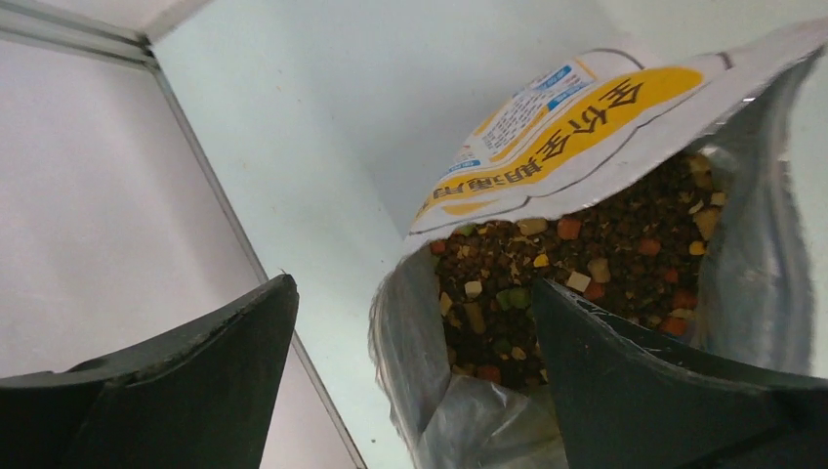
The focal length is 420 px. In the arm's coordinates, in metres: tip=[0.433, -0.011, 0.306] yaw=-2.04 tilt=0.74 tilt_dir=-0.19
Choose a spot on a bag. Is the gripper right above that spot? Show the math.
Bag: at (533, 170)
Going straight down, the gripper lands at: (465, 224)
Gap right in the picture: about 0.041 m
Gap up in the picture: about 0.040 m
Picture right, in the arm's axes = (cos(yaw), sin(yaw)) = (cos(-2.04), sin(-2.04)) = (-0.452, -0.892)
Picture up, in the arm's axes = (-sin(yaw), cos(yaw)) = (0.892, -0.452)
Move = gap right * picture right + gap up * picture up = 0.041 * (-0.452, -0.892) + 0.040 * (0.892, -0.452) = (0.017, -0.055) m
New position = tip + move = (0.433, -0.011) + (0.017, -0.055) = (0.450, -0.066) m
Distance to move = sqrt(0.017^2 + (-0.055)^2) = 0.058 m
Lined up (within 0.02 m)? 0.058 >= 0.02, so no
